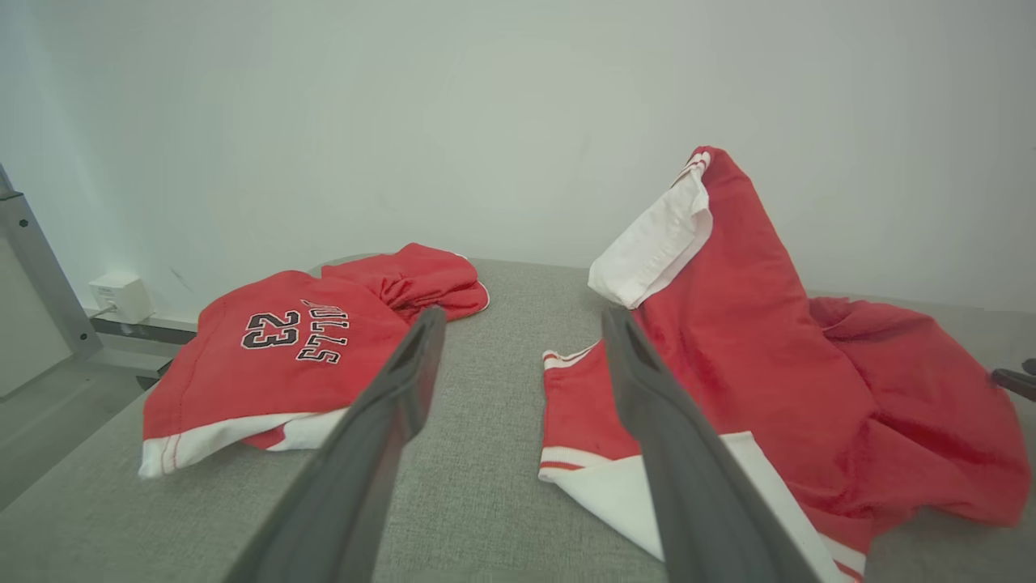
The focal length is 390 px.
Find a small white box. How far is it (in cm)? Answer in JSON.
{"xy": [116, 288], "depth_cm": 72.8}
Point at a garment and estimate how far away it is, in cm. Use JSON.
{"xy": [289, 349], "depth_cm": 24.8}
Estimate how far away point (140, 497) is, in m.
0.20
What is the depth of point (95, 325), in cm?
76.6
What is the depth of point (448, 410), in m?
0.26
